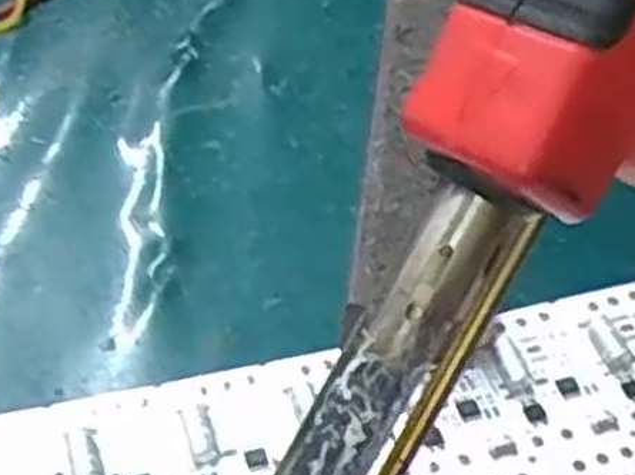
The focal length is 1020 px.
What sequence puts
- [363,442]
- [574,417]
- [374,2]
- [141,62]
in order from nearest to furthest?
[363,442] → [574,417] → [141,62] → [374,2]

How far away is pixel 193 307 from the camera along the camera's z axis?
252 mm

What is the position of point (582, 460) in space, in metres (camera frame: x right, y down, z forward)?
(0.059, 0.050, 0.232)

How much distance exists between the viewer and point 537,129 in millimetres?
144

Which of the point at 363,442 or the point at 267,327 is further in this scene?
the point at 267,327

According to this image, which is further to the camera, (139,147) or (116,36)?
(116,36)

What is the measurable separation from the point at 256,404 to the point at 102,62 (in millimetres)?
136

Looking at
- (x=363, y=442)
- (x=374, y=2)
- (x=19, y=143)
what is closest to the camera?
(x=363, y=442)

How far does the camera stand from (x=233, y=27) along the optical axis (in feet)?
1.098

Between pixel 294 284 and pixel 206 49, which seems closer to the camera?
pixel 294 284

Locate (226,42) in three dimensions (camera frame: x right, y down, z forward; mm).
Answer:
(-30, -64, 328)

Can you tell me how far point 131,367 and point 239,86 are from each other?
0.110 m

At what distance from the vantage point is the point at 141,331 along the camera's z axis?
246 millimetres

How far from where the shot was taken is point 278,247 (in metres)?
0.269

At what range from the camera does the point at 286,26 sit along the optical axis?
34.0 cm

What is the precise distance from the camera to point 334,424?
0.159 metres

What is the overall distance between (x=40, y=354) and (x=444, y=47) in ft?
0.435

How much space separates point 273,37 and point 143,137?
0.064 meters

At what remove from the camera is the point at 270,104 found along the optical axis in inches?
12.20

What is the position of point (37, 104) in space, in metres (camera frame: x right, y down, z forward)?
(-0.084, -0.040, 0.299)

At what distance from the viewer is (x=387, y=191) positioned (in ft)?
0.850

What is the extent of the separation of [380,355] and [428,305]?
0.035 feet

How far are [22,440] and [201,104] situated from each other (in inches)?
4.89
